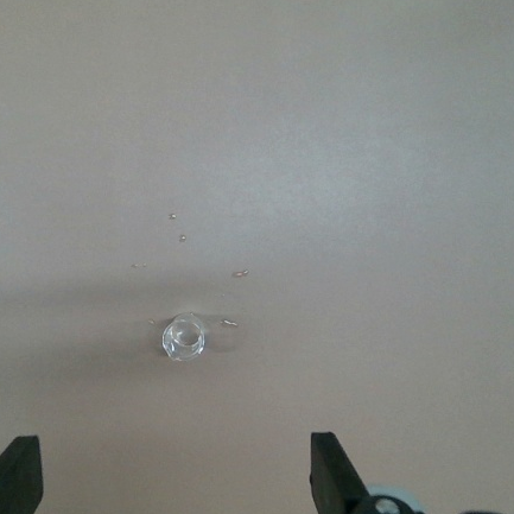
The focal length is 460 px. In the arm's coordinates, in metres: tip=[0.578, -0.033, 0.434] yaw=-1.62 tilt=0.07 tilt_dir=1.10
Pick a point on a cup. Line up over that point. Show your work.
Cup: at (182, 337)
Going straight down, the gripper lands at: (218, 289)
Offset right in the picture ~ -0.048 m
Offset up in the picture ~ -0.064 m
Picture right, in the arm's axes = (cos(yaw), sin(yaw)) = (cos(-1.62), sin(-1.62)) = (-0.049, -0.999)
Picture up, in the arm's axes = (-sin(yaw), cos(yaw)) = (0.999, -0.049)
Move = offset right * picture right + offset up * picture up = -0.048 * (-0.049, -0.999) + (-0.064) * (0.999, -0.049) = (-0.062, 0.051) m
Goal = tip + move = (0.578, -0.033) + (-0.062, 0.051) = (0.516, 0.018) m
Distance to move = sqrt((-0.062)**2 + 0.051**2) = 0.080 m
Lined up to begin with (within 0.02 m)? 0.080 >= 0.02, so no
